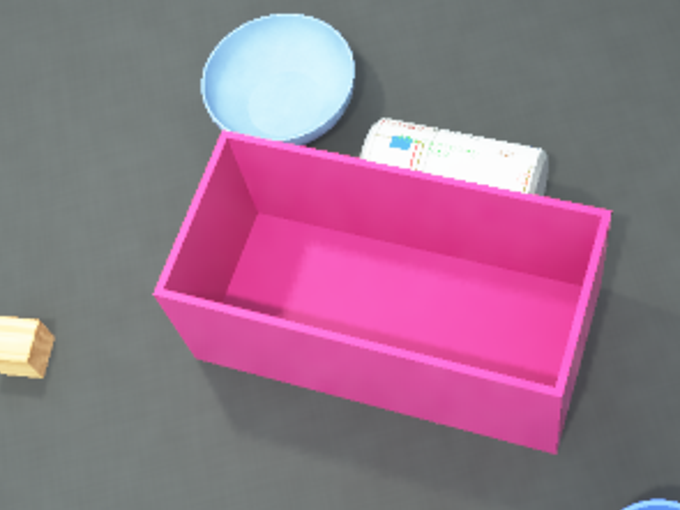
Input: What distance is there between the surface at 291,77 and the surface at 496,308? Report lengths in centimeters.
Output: 25.6 cm
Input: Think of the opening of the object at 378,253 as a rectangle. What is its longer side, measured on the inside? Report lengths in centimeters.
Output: 24.7 cm
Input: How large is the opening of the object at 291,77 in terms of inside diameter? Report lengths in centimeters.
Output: 11.3 cm
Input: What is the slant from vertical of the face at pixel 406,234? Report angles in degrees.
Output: 1 deg
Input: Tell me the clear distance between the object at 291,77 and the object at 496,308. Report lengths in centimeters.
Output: 3.5 cm
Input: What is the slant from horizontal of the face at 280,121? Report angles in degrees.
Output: 0 deg
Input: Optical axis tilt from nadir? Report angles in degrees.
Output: 29 deg
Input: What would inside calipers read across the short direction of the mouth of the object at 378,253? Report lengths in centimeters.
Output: 11.4 cm
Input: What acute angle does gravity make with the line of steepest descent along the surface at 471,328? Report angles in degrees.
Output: 90 deg
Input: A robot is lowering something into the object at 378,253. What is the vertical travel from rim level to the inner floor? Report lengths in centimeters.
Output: 10.0 cm
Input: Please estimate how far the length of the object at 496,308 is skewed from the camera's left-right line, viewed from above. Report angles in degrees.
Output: 18 deg
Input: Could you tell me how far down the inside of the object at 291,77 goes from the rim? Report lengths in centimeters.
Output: 3.5 cm
